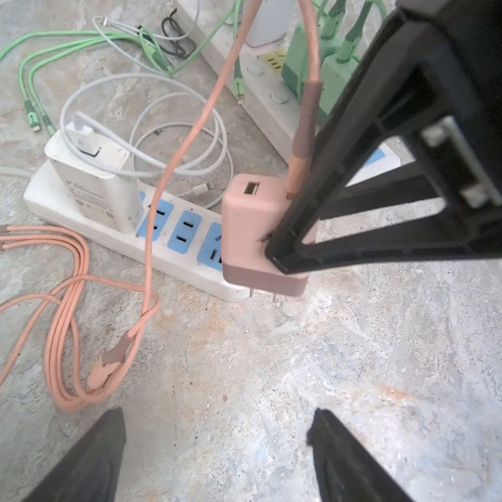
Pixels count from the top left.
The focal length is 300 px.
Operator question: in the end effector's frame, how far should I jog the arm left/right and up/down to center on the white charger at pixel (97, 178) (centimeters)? Move the gripper 6.6 centimeters to the left and 4.7 centimeters up.
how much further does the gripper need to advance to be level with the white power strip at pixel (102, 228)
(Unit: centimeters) 14.4 centimeters or so.
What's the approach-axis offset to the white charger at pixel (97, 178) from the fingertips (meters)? Roughly 0.109 meters ahead of the tips.
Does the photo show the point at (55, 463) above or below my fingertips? In the photo, the point at (55, 463) is below the fingertips.
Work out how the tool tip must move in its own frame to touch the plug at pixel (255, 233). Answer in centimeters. In the end effector's own frame, reaching the plug at pixel (255, 233) takes a move of 1.7 centimeters to the right, 3.7 centimeters up and 5.5 centimeters forward.
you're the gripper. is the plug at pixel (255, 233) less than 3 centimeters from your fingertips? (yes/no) no
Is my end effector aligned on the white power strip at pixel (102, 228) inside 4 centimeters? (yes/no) no
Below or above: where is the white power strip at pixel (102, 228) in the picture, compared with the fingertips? In the picture, the white power strip at pixel (102, 228) is above the fingertips.
